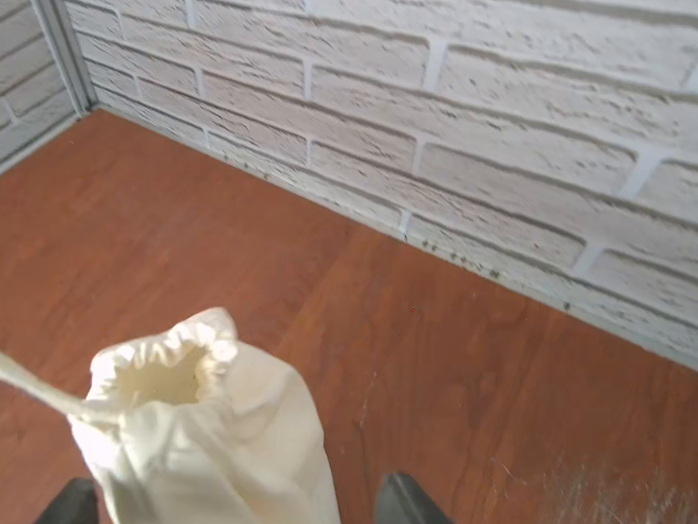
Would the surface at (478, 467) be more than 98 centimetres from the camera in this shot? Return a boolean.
false
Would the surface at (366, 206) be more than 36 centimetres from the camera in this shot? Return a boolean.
true
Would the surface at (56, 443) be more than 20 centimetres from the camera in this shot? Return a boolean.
true
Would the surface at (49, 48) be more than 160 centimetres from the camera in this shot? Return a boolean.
false
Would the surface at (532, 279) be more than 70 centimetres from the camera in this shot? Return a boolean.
false
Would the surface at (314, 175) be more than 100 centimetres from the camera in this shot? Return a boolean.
false
